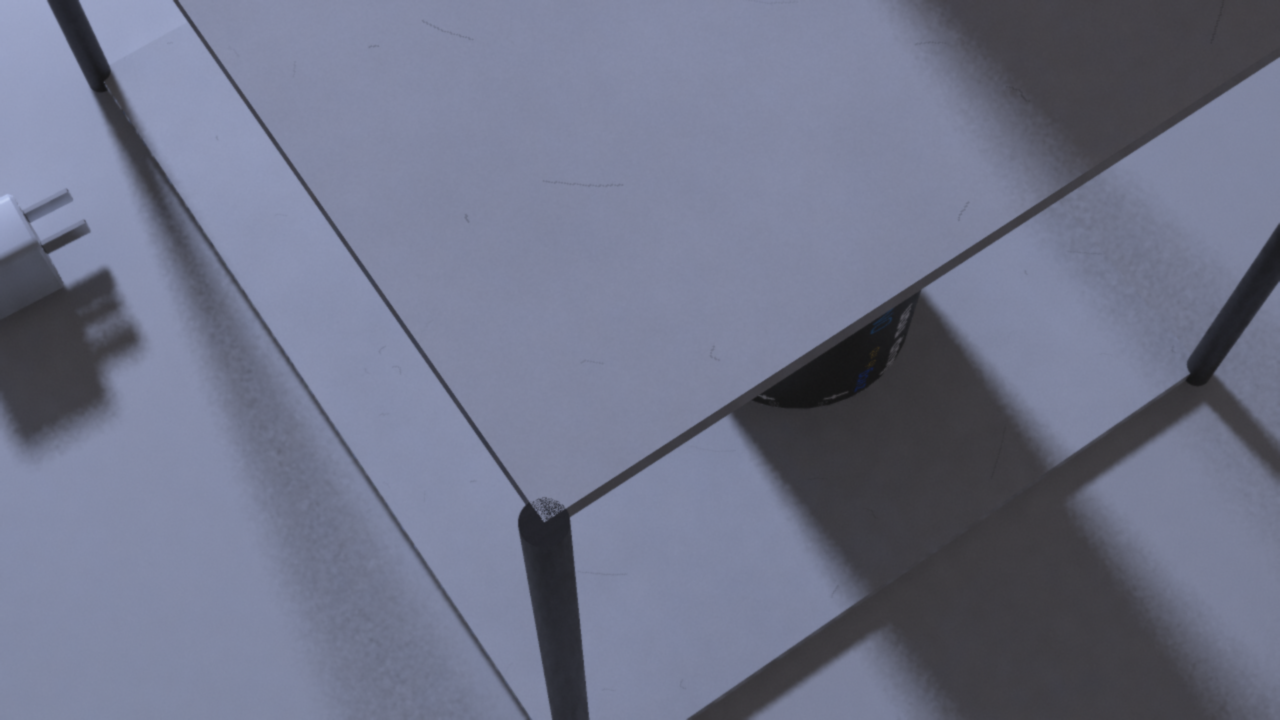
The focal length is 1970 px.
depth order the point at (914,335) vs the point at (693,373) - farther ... The point at (914,335).
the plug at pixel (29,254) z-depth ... 60.0 cm.
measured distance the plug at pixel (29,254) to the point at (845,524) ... 26.1 cm.
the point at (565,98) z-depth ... 36.5 cm.
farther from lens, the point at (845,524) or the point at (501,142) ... The point at (845,524).
